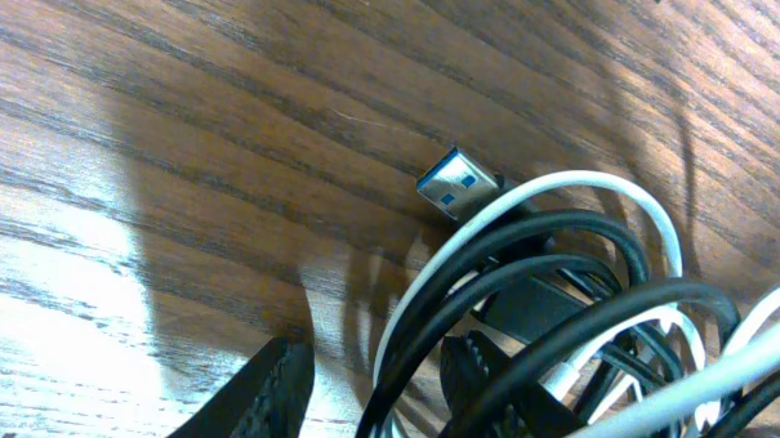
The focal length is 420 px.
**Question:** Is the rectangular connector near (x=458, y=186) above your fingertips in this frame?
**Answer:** yes

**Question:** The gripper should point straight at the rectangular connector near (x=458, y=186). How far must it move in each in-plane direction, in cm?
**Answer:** 2.0 to the right, 3.6 up

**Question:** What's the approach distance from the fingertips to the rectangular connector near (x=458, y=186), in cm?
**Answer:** 1.3

